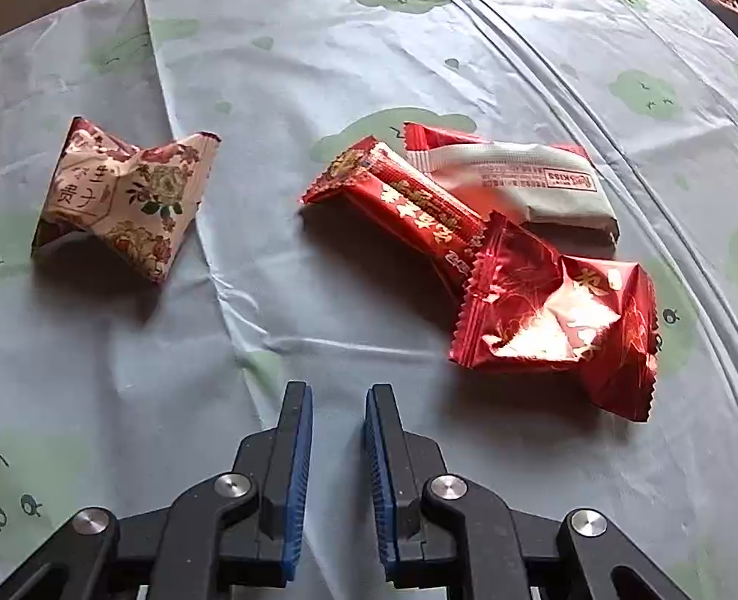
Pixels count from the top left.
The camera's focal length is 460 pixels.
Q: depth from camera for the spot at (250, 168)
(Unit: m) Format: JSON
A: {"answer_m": 0.164}
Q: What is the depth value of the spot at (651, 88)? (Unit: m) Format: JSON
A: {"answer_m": 0.231}
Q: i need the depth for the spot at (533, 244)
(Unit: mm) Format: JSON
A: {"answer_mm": 139}
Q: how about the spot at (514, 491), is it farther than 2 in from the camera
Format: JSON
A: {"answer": true}
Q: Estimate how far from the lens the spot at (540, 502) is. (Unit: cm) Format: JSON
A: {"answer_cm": 12.5}
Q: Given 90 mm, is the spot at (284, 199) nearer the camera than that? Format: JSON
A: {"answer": false}
